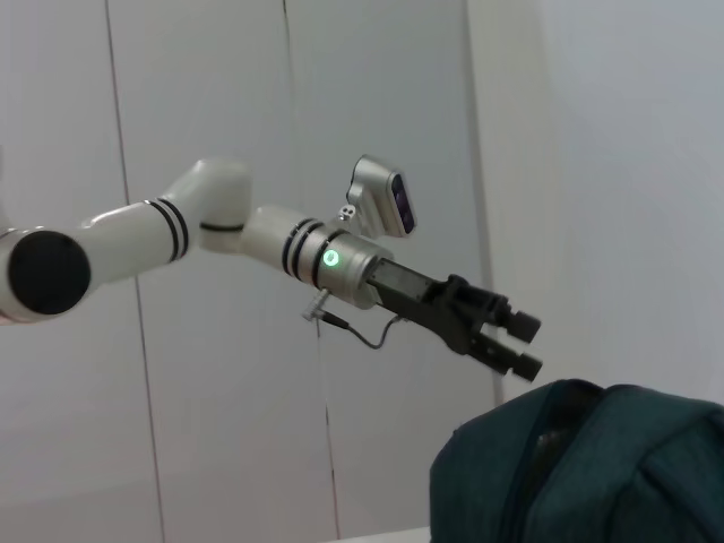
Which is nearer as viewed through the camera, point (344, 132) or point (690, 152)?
point (690, 152)

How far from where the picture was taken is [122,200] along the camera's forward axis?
1.480 metres

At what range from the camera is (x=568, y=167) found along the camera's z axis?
3.182 ft

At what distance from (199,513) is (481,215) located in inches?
34.54

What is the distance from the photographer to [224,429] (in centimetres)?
148.2

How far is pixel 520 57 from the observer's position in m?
1.100

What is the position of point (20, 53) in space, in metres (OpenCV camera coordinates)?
(-0.742, -0.469, 1.470)

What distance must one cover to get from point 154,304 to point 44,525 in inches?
20.39

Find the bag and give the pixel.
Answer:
(588, 464)

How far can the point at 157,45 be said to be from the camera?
58.36 inches

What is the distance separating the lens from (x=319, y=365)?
58.29 inches

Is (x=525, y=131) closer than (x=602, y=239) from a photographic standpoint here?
No

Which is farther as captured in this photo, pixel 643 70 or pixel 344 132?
pixel 344 132

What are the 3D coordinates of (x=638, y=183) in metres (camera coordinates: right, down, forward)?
(0.309, -0.103, 0.792)

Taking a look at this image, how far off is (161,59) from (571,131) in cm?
94.0

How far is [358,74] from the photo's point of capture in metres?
1.465

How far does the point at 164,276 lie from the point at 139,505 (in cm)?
48.9

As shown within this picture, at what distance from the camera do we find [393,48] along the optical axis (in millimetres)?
1458
